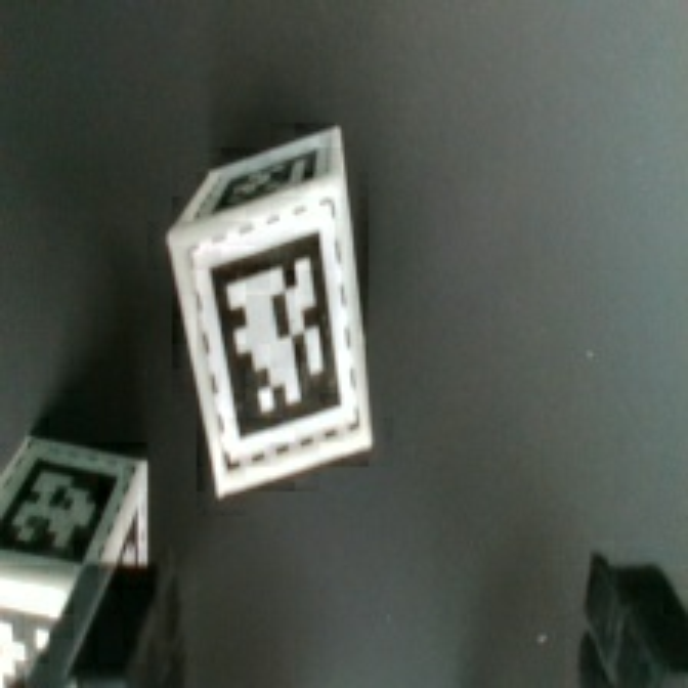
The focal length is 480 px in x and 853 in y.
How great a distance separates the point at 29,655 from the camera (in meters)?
0.104

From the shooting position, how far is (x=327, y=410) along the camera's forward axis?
0.305 ft

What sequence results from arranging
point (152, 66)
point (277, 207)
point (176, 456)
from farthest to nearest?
point (176, 456)
point (152, 66)
point (277, 207)

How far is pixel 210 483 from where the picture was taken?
0.426 ft

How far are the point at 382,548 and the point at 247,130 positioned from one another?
0.072 meters

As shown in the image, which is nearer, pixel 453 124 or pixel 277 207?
pixel 277 207

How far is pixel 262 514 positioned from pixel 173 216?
0.050m

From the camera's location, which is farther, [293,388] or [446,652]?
[446,652]

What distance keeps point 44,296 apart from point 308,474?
0.069 meters

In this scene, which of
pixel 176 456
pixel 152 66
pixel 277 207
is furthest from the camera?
pixel 176 456

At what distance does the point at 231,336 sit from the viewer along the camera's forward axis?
90mm

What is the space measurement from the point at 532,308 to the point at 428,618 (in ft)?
0.191

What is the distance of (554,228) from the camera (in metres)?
0.118

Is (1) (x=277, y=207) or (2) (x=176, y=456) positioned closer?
(1) (x=277, y=207)

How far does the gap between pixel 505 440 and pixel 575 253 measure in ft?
0.105

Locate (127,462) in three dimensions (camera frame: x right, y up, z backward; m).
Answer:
(-0.057, -0.018, -0.125)

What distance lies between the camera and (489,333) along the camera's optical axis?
0.403ft

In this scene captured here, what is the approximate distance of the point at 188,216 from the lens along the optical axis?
0.091 meters

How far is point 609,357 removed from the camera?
0.125 meters

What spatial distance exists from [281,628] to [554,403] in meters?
0.083

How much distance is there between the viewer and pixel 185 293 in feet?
0.285

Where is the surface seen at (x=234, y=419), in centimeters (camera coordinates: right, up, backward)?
(-2.2, -0.9, -9.3)

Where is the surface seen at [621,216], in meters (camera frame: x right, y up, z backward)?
(0.066, 0.017, -0.118)
